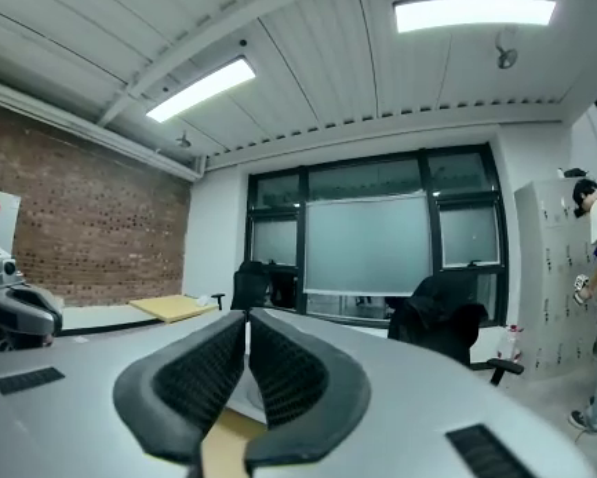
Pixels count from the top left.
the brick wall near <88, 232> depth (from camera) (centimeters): 182
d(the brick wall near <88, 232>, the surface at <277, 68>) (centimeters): 302
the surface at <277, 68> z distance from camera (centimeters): 158
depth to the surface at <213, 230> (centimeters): 330
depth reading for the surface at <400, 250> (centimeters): 276
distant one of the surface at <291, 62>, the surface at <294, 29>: surface at <291, 62>
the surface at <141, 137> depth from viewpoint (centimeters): 241
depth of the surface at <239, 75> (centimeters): 122
